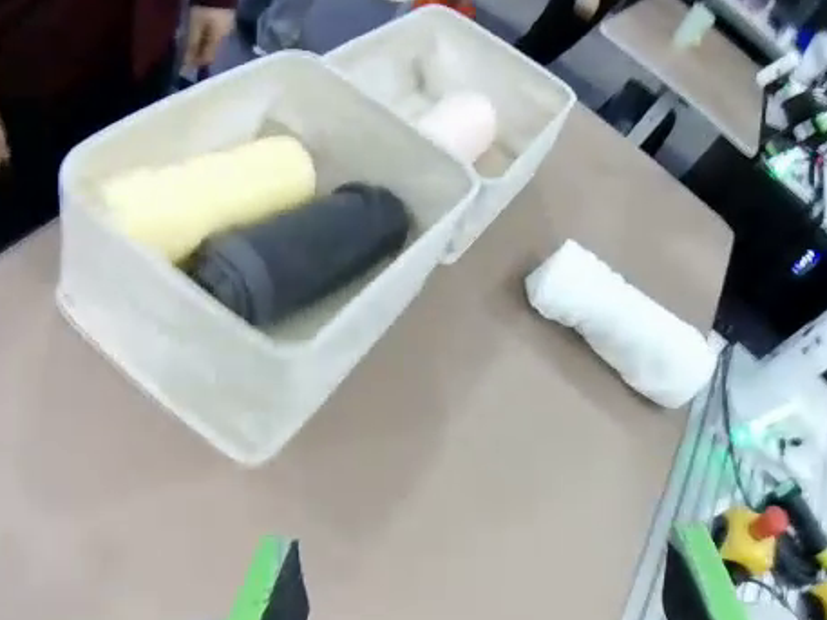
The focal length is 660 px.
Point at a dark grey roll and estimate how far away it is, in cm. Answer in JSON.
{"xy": [268, 268], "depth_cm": 46.3}
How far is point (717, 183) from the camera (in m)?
1.974
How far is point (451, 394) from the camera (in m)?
0.577
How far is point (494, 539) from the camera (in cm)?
51.6
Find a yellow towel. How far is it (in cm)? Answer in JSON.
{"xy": [169, 208], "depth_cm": 42.8}
